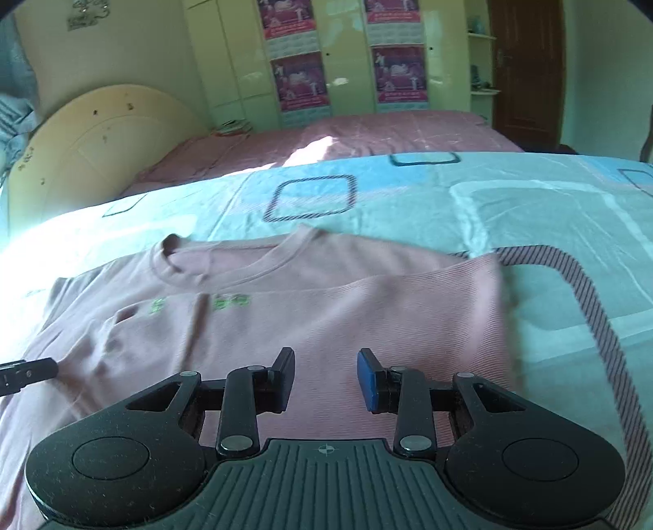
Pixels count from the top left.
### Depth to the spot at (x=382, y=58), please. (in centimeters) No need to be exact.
174 centimeters.

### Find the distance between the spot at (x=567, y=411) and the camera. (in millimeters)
130 millimeters or so.

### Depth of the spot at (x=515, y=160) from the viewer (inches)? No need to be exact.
The depth is 15 inches.

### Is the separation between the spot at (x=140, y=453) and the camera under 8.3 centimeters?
Yes

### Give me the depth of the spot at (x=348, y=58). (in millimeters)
1769 millimeters from the camera.

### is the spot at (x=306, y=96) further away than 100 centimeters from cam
Yes

